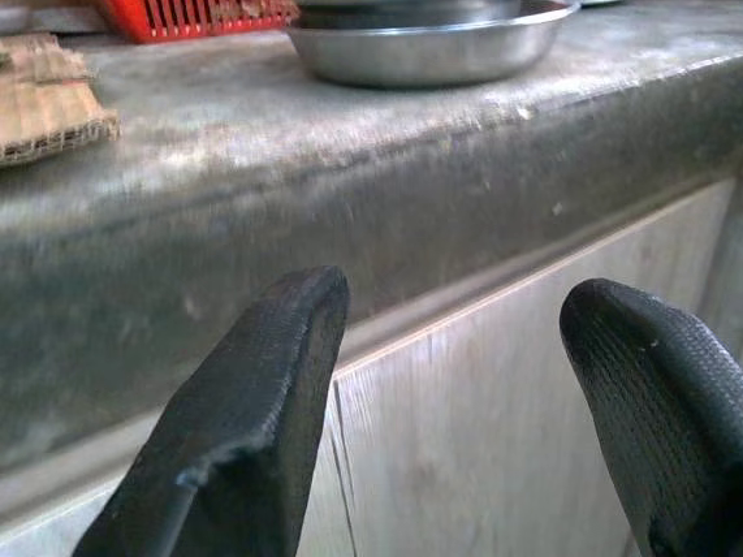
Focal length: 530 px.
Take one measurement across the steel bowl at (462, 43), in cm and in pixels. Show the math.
Real span ≈ 13.1 cm
Endpoints: (303, 63), (554, 33)
Span in the image = √((554 - 303)² + (63 - 33)²) = 253 px
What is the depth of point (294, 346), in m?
0.070
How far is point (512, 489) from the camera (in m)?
0.379
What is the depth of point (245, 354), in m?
0.069
